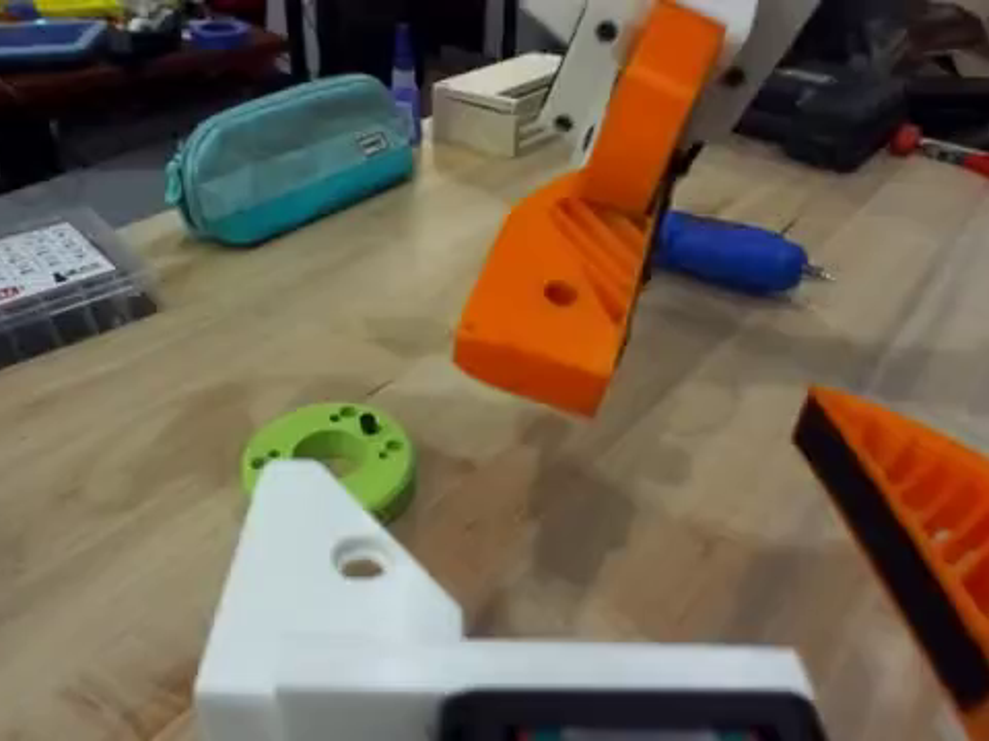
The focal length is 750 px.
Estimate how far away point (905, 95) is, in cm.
80.1
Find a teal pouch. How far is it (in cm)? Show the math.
Location: (291, 151)
Edge pixels: (261, 96), (314, 219)
Size in pixels = √((314 - 261)² + (219 - 96)²) = 134 px
Real size ≈ 10.5 cm
Distance from the camera = focal length × real size / size in pixels = 750 × 10.5 / 134 = 58.8 cm
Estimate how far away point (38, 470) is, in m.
0.405
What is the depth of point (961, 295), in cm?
56.7
